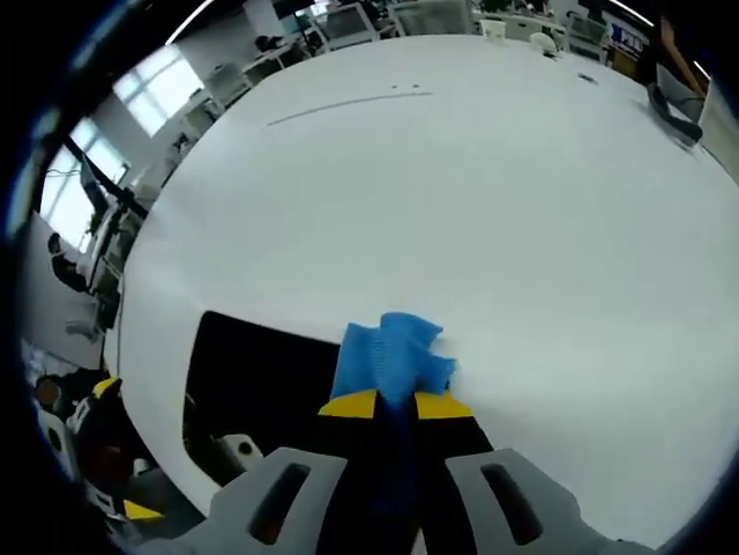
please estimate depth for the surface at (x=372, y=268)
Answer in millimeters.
Depth: 172 mm.
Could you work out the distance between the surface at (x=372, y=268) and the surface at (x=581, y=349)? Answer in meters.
About 0.156 m apart.
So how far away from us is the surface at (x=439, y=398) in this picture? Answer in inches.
The camera is 3.7 in from the surface at (x=439, y=398).
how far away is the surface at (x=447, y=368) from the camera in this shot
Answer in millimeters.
It's about 111 mm away.
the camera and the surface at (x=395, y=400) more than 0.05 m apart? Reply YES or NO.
YES
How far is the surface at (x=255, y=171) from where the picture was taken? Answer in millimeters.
About 280 mm from the camera.
